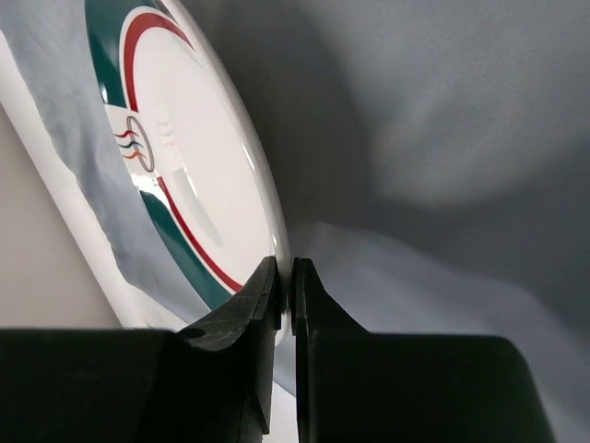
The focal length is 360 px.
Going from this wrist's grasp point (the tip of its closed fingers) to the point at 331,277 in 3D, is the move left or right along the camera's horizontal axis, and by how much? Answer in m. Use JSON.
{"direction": "right", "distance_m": 0.020}

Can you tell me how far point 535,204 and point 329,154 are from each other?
7.3cm

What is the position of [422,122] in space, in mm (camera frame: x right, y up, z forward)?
(37, 30, 113)

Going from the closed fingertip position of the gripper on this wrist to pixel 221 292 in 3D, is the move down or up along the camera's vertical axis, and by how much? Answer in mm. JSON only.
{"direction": "down", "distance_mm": 30}

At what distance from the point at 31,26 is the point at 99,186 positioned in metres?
0.145

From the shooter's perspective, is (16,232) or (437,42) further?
(16,232)

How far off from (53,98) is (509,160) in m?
0.401

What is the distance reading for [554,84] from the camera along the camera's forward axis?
0.284 feet

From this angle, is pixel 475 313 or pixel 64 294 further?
pixel 64 294

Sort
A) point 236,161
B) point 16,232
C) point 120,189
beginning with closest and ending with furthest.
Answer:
point 236,161, point 120,189, point 16,232

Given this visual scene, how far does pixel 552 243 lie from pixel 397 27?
0.077 metres

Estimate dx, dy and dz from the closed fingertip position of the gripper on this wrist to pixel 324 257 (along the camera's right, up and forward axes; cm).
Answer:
(1.6, 0.1, 2.5)

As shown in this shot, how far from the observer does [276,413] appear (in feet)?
1.089

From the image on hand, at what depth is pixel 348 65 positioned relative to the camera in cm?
12.2

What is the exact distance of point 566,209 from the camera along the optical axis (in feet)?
0.318

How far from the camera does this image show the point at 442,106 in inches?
4.20

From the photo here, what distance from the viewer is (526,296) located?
0.377 ft

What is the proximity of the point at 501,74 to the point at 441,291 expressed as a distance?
0.258 ft

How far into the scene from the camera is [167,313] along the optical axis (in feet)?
1.430

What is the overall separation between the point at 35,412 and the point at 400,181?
118 millimetres

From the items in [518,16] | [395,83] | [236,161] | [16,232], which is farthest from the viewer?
[16,232]

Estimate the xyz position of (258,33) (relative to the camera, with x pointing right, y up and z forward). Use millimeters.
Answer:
(-18, 73, 142)

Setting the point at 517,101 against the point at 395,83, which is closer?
the point at 517,101

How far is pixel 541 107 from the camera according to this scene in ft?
0.296

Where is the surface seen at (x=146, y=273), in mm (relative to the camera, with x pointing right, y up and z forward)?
(-164, -57, 377)

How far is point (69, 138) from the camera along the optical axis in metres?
0.361

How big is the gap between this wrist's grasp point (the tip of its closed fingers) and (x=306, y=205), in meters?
0.032
